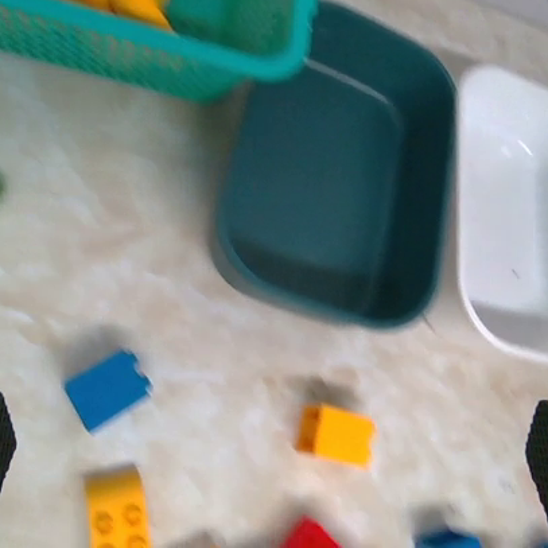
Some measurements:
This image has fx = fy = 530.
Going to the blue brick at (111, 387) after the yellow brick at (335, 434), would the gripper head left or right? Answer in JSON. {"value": "left"}
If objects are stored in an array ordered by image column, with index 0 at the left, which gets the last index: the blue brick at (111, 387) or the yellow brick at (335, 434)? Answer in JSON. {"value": "the yellow brick"}
